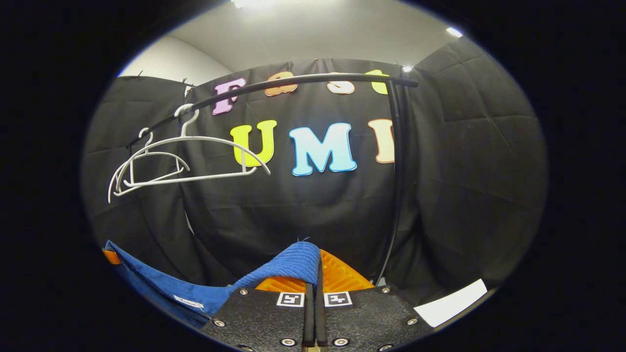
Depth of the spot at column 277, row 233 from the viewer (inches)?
34.9in.
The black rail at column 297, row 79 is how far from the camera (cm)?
20.4cm.
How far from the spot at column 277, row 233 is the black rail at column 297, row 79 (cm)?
90.4cm.
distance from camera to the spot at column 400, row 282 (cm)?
80.8cm.
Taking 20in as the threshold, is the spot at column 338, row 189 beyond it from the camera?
Yes.
